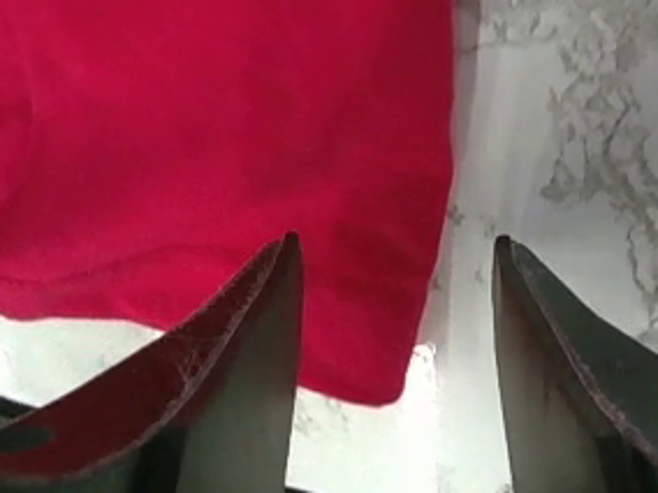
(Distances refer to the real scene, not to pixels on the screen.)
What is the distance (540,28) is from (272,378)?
66mm

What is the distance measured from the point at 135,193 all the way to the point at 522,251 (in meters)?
0.07

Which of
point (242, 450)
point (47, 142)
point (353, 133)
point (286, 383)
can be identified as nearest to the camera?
point (242, 450)

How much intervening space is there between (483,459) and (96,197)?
8.9cm

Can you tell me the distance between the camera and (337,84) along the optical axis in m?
0.15

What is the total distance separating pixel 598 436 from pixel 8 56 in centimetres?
14.6

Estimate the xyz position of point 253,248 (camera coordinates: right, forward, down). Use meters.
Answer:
(-0.013, 0.167, 0.000)

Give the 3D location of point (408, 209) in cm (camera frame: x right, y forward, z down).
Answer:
(1.4, 15.6, -0.7)

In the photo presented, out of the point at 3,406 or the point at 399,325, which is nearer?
the point at 399,325

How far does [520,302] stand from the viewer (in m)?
0.11

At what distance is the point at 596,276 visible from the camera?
0.15 metres

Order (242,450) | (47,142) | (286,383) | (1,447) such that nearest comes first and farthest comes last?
(1,447)
(242,450)
(286,383)
(47,142)

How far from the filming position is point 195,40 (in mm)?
157

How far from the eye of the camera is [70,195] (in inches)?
6.82

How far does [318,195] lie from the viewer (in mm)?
158

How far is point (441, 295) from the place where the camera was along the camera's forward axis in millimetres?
166

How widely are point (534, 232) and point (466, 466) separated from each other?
0.06 metres

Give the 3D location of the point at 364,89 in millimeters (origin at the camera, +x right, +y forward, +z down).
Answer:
(6, 147, -26)

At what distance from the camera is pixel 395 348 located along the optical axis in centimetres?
16.6

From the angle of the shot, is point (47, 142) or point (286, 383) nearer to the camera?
point (286, 383)

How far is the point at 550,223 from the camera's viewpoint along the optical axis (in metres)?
0.15

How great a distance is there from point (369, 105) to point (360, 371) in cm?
5.0

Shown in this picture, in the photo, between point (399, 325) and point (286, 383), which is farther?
point (399, 325)
